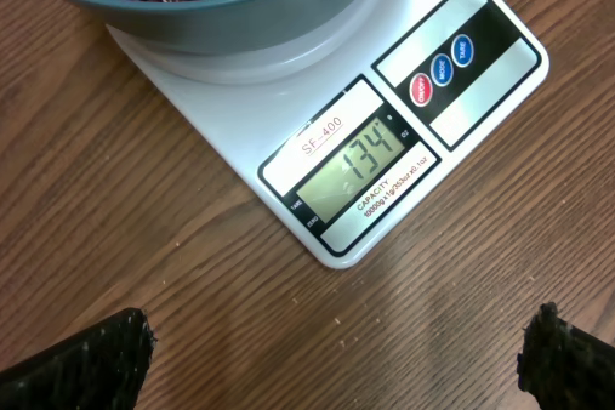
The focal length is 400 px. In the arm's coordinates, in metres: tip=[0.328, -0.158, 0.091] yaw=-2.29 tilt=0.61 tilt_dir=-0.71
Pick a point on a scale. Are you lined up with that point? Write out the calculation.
Scale: pixel (343, 114)
Where the gripper would land if lowered straight down: (342, 293)
Error right in the picture ≈ 0.000 m
Error up in the picture ≈ 0.082 m
Picture right, in the arm's axes = (cos(yaw), sin(yaw)) = (cos(-2.29), sin(-2.29)) = (-0.659, -0.752)
Picture up, in the arm's axes = (-sin(yaw), cos(yaw)) = (0.752, -0.659)
Move = error right × picture right + error up × picture up = 0.000 × (-0.659, -0.752) + 0.082 × (0.752, -0.659) = (0.062, -0.054) m
Target = tip + move = (0.328, -0.158) + (0.062, -0.054) = (0.390, -0.212) m
Length of the move = √(0.062² + (-0.054)²) = 0.082 m
Lined up (within 0.02 m)? 0.082 ≥ 0.02, so no
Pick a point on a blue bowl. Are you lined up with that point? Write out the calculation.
Blue bowl: pixel (251, 21)
Where the gripper would land if lowered straight down: (342, 293)
Error right in the picture ≈ -0.028 m
Error up in the picture ≈ 0.090 m
Picture right, in the arm's axes = (cos(yaw), sin(yaw)) = (cos(-2.29), sin(-2.29)) = (-0.659, -0.752)
Picture up, in the arm's axes = (-sin(yaw), cos(yaw)) = (0.752, -0.659)
Move = error right × picture right + error up × picture up = -0.028 × (-0.659, -0.752) + 0.090 × (0.752, -0.659) = (0.086, -0.038) m
Target = tip + move = (0.328, -0.158) + (0.086, -0.038) = (0.414, -0.196) m
Length of the move = √(0.086² + (-0.038)²) = 0.094 m
Lined up (within 0.02 m)? 0.094 ≥ 0.02, so no
